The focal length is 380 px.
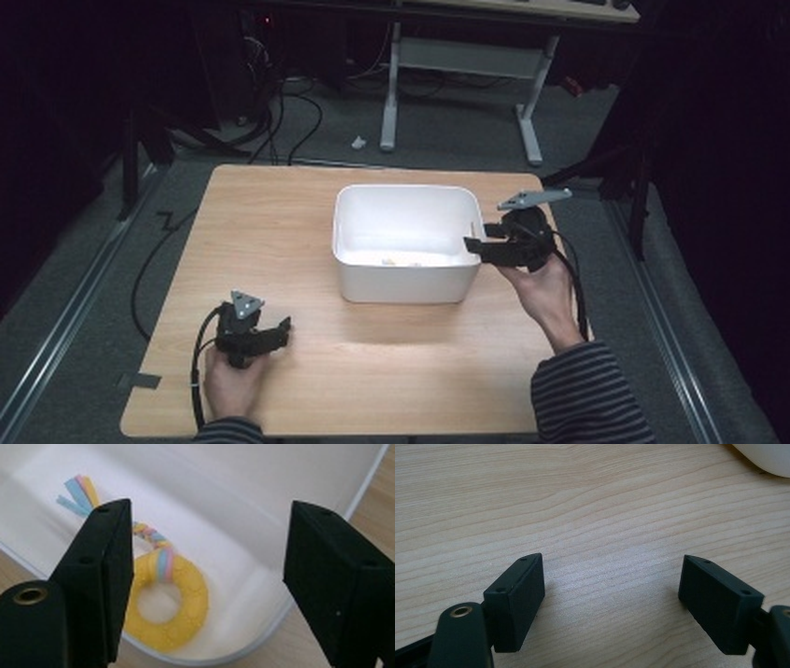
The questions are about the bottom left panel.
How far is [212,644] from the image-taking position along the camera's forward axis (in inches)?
10.97

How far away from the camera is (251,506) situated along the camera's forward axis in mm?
321

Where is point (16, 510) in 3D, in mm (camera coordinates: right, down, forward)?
(-152, -38, 312)

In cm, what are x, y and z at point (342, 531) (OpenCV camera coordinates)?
(3.3, -0.6, 8.8)

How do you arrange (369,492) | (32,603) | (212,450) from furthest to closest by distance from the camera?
(369,492)
(212,450)
(32,603)

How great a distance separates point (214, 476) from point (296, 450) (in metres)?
0.087

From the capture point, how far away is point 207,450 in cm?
32.0

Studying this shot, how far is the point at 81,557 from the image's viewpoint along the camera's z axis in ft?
0.248

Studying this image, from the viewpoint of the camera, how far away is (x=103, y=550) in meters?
0.078

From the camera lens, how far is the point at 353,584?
7.5 cm

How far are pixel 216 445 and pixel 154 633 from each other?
156mm

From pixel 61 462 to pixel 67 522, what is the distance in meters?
0.063

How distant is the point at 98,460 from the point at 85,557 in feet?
0.929

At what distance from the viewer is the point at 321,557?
8.7 cm

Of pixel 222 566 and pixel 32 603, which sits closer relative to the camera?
pixel 32 603

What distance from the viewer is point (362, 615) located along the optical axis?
0.256ft

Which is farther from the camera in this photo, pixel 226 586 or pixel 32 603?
pixel 226 586

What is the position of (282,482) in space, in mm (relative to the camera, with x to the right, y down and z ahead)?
(65, -57, 292)

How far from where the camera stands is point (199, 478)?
33.0 centimetres

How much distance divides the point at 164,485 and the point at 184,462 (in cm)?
2.8

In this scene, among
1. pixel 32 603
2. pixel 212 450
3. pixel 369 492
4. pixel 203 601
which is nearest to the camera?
pixel 32 603

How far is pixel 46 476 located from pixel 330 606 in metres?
0.303

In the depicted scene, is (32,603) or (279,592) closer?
(32,603)
